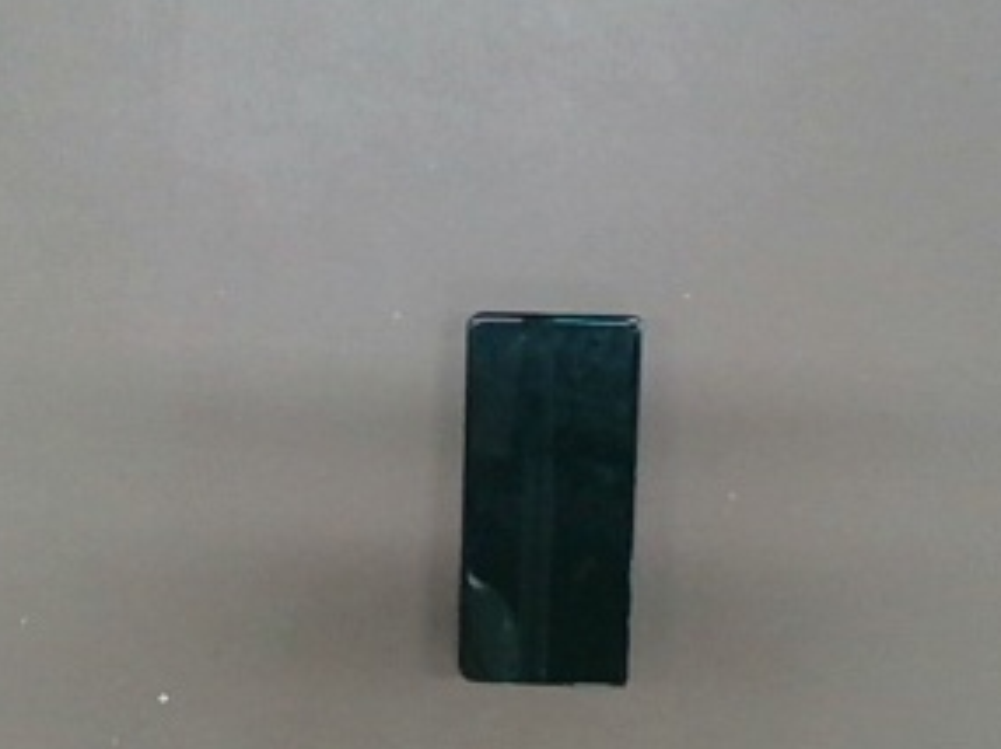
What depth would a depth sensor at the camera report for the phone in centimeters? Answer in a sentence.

It's 55.9 cm away.

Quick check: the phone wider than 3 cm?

Yep.

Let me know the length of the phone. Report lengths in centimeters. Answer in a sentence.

It measures roughly 15.4 cm.

